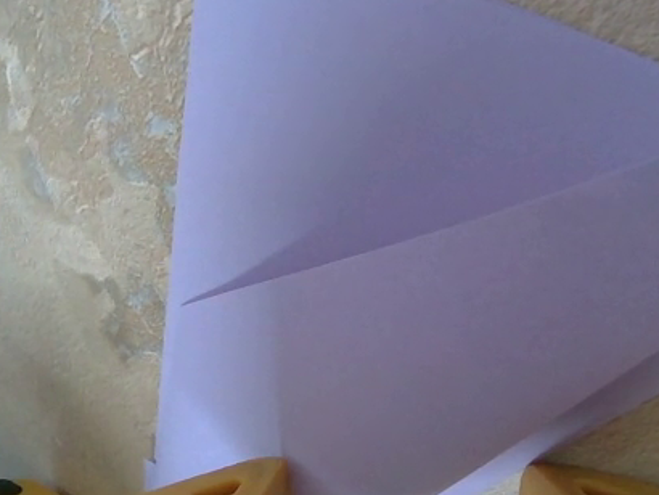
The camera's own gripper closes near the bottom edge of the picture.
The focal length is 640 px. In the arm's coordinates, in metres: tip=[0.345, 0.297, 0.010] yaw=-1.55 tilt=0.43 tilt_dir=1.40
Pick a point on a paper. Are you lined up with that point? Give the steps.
Paper: at (471, 227)
Going straight down, the gripper lands at: (417, 484)
Error right in the image ≈ 0.008 m
Error up in the image ≈ 0.042 m
Image right, in the arm's axes = (cos(yaw), sin(yaw)) = (cos(-1.55), sin(-1.55)) = (0.021, -1.000)
Image up, in the arm's axes = (-sin(yaw), cos(yaw)) = (1.000, 0.021)
Move = error right × image right + error up × image up = 0.008 × (0.021, -1.000) + 0.042 × (1.000, 0.021) = (0.042, -0.007) m
Target = tip + move = (0.345, 0.297) + (0.042, -0.007) = (0.387, 0.290) m
Distance to move = √(0.042² + (-0.007)²) = 0.043 m
Lined up (within 0.02 m)? 0.043 ≥ 0.02, so no
